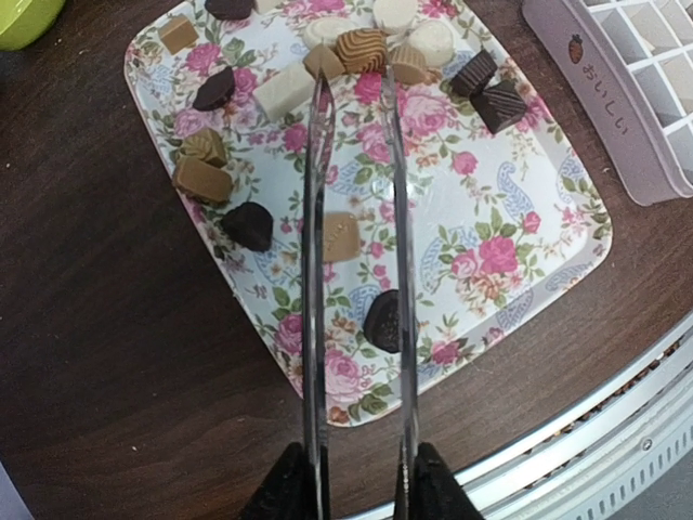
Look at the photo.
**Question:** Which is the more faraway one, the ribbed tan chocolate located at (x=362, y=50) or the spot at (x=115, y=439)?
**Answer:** the spot at (x=115, y=439)

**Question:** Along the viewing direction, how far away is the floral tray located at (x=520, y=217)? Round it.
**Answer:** 0.20 m

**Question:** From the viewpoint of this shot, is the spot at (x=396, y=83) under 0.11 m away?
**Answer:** no

